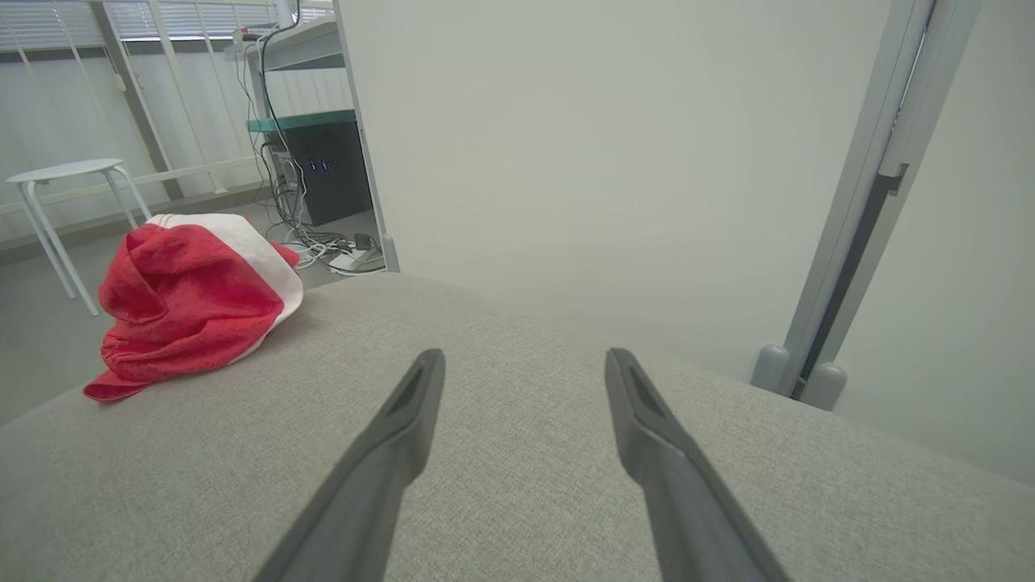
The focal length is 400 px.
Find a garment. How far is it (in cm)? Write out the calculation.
Location: (191, 300)
Endpoints: (157, 215), (206, 371)
Size in the image = √((206 − 157)² + (371 − 215)²) = 164 px
Real size ≈ 14.9 cm
Distance from the camera = focal length × real size / size in the image = 400 × 14.9 / 164 = 36.3 cm
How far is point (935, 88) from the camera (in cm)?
38.0
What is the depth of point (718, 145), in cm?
53.0
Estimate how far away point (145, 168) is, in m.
2.48
